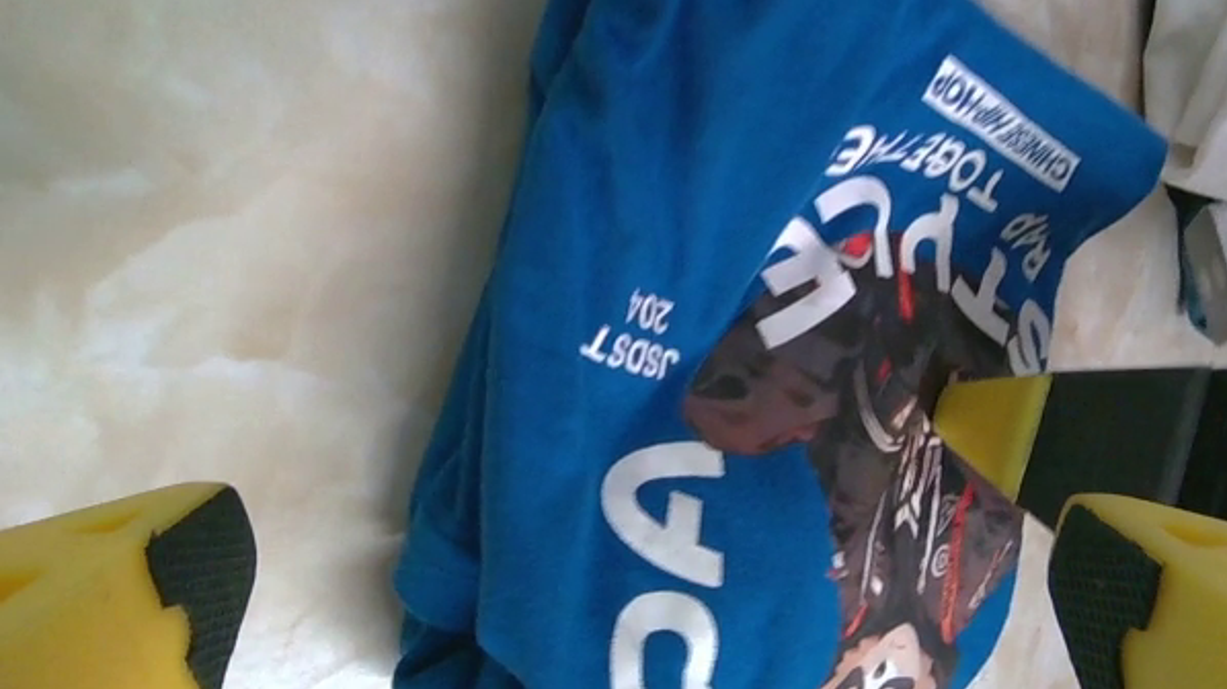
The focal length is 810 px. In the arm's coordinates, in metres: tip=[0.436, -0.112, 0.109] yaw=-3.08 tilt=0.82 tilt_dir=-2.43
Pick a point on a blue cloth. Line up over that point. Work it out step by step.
Blue cloth: at (604, 566)
Going straight down, the gripper lands at: (354, 404)
Offset right in the picture ≈ 0.034 m
Offset up in the picture ≈ -0.030 m
Picture right, in the arm's axes = (cos(yaw), sin(yaw)) = (cos(-3.08), sin(-3.08)) = (-0.998, -0.062)
Picture up, in the arm's axes = (-sin(yaw), cos(yaw)) = (0.062, -0.998)
Move = offset right × picture right + offset up × picture up = 0.034 × (-0.998, -0.062) + (-0.030) × (0.062, -0.998) = (-0.036, 0.028) m
Goal = tip + move = (0.436, -0.112) + (-0.036, 0.028) = (0.400, -0.084) m
Distance to move = √((-0.036)² + 0.028²) = 0.046 m
Lined up before the move (within 0.02 m)? 0.046 ≥ 0.02, so no
